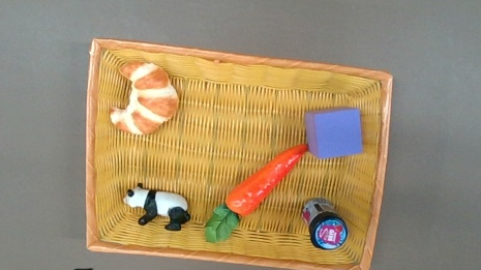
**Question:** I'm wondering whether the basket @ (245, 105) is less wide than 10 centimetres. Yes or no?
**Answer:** no

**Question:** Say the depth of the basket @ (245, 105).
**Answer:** Estimated at 22.9 inches.

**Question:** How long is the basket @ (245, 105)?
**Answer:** I'd say 15.5 inches.

